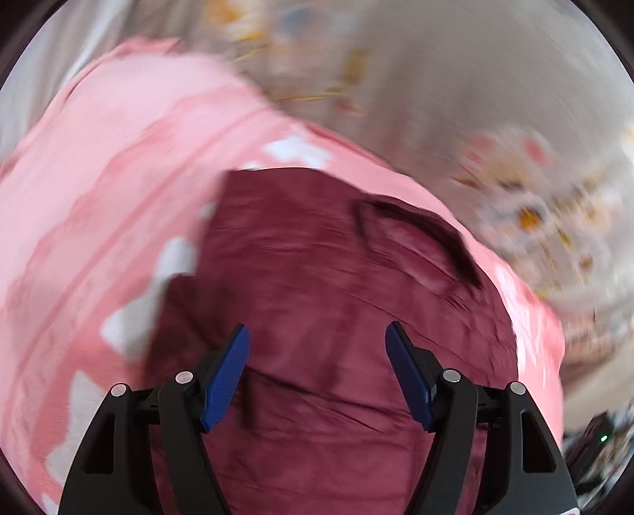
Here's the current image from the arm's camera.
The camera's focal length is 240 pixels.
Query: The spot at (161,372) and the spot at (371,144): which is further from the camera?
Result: The spot at (371,144).
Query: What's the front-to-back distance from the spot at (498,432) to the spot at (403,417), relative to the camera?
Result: Approximately 13.8 centimeters.
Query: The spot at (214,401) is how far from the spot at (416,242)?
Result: Approximately 33.9 centimeters.
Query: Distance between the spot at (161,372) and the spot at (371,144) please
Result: Approximately 46.8 centimeters.
